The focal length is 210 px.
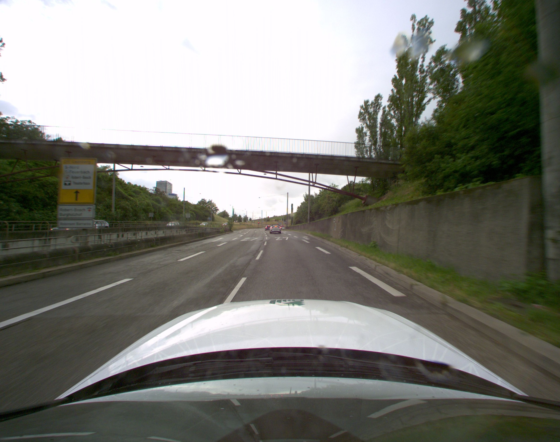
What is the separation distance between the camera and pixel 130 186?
57.5m

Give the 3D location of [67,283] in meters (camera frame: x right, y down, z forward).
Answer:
(-5.96, 1.72, 5.78)

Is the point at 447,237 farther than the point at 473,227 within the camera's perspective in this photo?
Yes

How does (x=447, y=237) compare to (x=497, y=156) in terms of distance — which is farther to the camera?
(x=497, y=156)

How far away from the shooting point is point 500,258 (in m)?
4.17

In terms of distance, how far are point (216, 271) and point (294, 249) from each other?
6229 millimetres

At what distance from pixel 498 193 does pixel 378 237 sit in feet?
19.8

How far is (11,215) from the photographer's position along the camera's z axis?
20.0 metres

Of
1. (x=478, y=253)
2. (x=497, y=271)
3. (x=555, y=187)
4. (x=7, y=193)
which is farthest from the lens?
(x=7, y=193)

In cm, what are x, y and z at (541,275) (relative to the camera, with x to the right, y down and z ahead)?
(445, 95, 363)

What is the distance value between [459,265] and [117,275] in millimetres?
9674

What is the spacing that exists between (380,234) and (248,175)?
13.7 meters

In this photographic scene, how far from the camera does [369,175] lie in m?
20.3

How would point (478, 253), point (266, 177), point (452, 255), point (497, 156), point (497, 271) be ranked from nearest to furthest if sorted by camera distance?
point (497, 271), point (478, 253), point (452, 255), point (497, 156), point (266, 177)

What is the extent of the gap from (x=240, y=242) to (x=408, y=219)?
42.7 feet

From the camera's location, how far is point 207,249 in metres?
12.5

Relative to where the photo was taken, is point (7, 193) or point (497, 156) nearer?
point (497, 156)

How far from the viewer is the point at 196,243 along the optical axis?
17.0 meters

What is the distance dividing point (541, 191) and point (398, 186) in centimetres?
1382

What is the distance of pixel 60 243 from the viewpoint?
1646cm

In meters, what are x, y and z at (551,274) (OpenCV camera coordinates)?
(4.40, 0.89, 3.44)

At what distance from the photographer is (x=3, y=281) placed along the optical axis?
5.61 m

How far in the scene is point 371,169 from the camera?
63.2 feet
